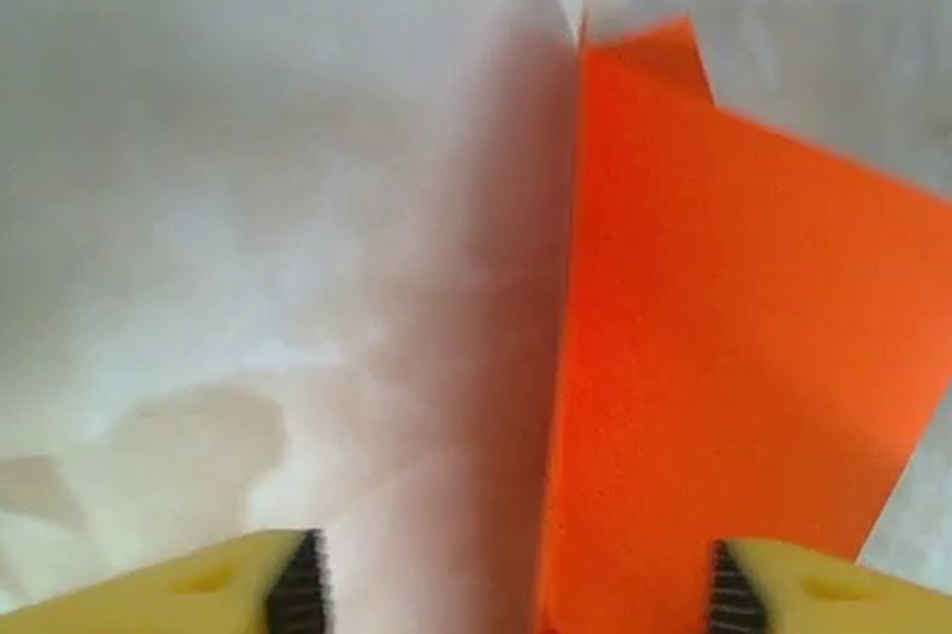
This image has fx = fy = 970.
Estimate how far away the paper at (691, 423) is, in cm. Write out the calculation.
Real size ~ 5.7 cm
Edge pixels: (557, 411), (916, 443)
Apparent size = sqrt((916 - 557)**2 + (443 - 411)**2) = 360 px
Distance from the camera = focal length * real size / apparent size = 970 * 5.7 / 360 = 15.4 cm
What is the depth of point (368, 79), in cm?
14.1
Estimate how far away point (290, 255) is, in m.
0.136
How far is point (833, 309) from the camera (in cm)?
14.6
